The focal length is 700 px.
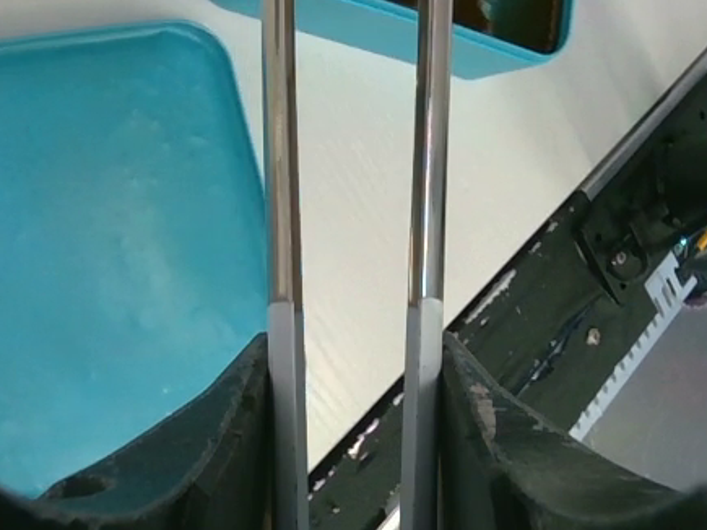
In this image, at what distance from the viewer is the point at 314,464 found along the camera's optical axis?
0.36m

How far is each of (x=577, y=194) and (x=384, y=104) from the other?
0.15 metres

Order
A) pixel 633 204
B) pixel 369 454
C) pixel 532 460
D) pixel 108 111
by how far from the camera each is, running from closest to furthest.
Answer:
pixel 532 460
pixel 108 111
pixel 369 454
pixel 633 204

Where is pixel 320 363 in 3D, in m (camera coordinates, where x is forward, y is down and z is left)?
(0.358, 0.050, 0.016)

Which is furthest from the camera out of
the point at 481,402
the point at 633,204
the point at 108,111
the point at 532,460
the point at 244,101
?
the point at 633,204

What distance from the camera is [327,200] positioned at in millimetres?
356

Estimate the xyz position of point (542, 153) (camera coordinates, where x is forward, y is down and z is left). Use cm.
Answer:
(43.3, -6.9, -11.7)

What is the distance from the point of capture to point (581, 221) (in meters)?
0.45

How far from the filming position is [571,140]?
445 millimetres

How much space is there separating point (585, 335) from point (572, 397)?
0.04m

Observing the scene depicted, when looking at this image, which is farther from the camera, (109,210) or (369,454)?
(369,454)

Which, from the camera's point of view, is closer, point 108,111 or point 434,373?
point 434,373

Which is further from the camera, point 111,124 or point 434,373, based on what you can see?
point 111,124

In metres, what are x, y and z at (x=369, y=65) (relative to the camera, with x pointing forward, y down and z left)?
(0.366, -0.104, -0.009)

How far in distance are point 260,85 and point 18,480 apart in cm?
19.5

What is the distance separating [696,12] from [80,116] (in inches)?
17.45

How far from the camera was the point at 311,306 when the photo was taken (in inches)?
13.95

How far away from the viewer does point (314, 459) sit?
0.36m

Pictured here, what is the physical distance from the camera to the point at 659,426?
500 millimetres

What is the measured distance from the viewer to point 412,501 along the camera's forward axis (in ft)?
0.37

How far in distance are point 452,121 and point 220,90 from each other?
0.14 meters

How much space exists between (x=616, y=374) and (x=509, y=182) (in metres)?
0.16

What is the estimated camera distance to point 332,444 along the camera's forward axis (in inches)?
14.36
